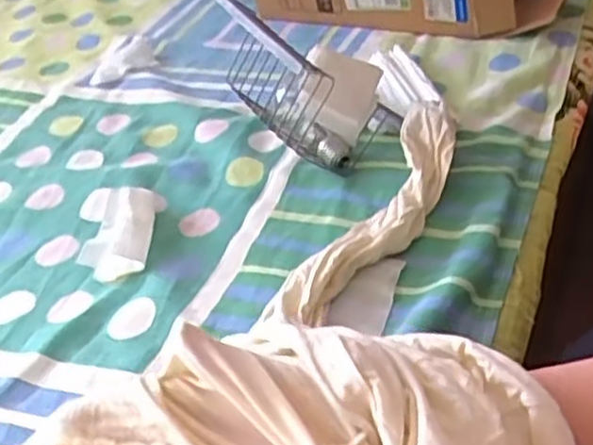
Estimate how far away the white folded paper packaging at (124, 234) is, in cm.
60.6
